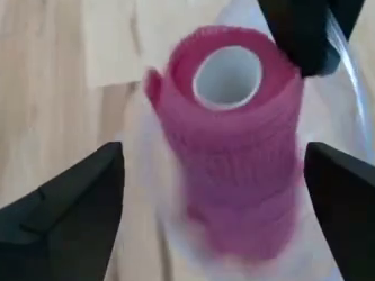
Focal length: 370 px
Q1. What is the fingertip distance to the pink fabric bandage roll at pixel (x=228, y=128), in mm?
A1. 23 millimetres

